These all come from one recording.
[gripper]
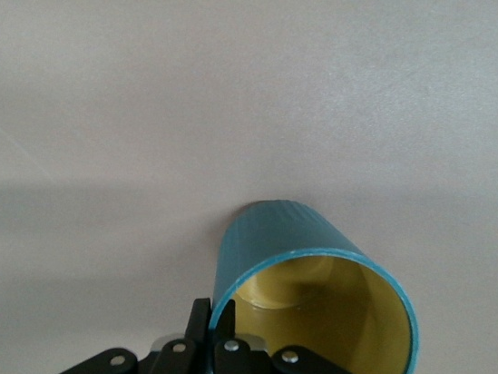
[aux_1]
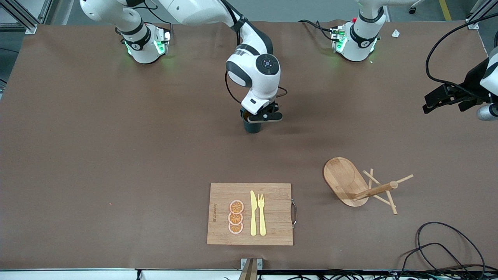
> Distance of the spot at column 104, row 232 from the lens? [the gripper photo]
Its depth is about 227 mm.
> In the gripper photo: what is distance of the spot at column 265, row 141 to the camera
About 226 mm.
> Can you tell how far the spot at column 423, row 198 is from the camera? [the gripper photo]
The spot at column 423, row 198 sits about 237 mm away.
